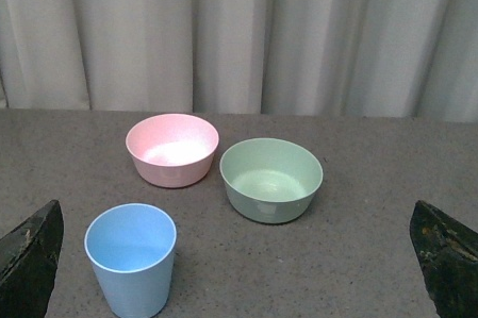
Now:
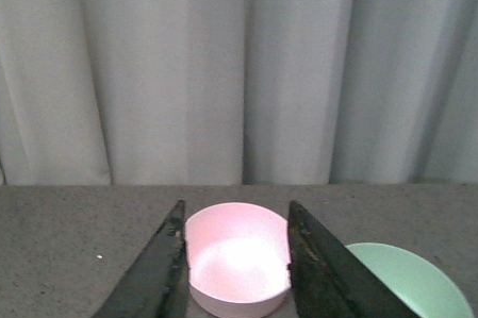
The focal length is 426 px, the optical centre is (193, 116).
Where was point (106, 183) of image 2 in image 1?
[86, 108]
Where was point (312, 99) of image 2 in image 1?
[241, 42]
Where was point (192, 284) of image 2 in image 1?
[136, 158]
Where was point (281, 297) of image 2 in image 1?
[201, 171]
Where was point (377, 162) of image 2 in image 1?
[298, 98]
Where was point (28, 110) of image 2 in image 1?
[26, 43]
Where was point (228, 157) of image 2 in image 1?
[179, 89]
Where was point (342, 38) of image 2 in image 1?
out of view
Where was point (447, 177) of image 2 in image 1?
[357, 115]
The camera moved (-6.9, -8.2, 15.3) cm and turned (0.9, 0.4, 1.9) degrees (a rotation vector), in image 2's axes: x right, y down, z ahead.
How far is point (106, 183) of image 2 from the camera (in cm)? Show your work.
Same point in image 1: (86, 108)
Lens distortion: small
With the camera's turn undone = (86, 108) rotated by (-0.9, -0.4, -1.9) degrees = (83, 118)
Shift in y = 118 - 183 = -65 px
Pixels from centre = 118 - 116 = 2 px
Depth = (focal length × move down - pixels from centre × move ahead) / shift = (426 × (-8.2) - 2 × 15.3) / (-65) = (-3493.2 - 30.6) / (-65) = -3523.8 / (-65) = 54.2 cm
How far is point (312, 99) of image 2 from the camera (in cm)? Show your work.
Same point in image 1: (241, 42)
Lens distortion: small
With the camera's turn undone = (241, 42) rotated by (-0.9, -0.4, -1.9) degrees = (236, 47)
Shift in x = 236 - 312 = -76 px
Pixels from centre = 236 - 193 = 43 px
Depth = (focal length × move right - pixels from centre × move ahead) / shift = (426 × (-6.9) - 43 × 15.3) / (-76) = (-2939.4 - 657.9) / (-76) = -3597.3 / (-76) = 47.3 cm
